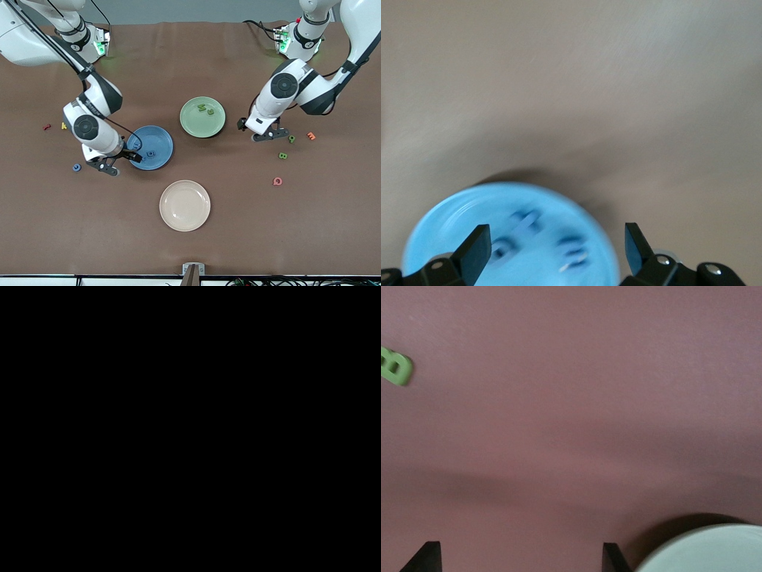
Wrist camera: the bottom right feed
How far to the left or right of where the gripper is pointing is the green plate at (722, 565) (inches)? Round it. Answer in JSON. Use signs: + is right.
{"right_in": 8}

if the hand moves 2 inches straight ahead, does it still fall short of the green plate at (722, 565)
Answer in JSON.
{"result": true}

